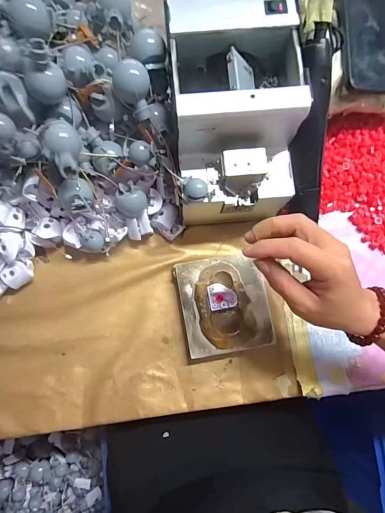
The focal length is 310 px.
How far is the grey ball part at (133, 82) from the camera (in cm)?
31.6
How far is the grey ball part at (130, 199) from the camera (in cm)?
36.5
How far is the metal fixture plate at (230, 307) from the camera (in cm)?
38.3
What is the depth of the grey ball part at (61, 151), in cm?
30.5
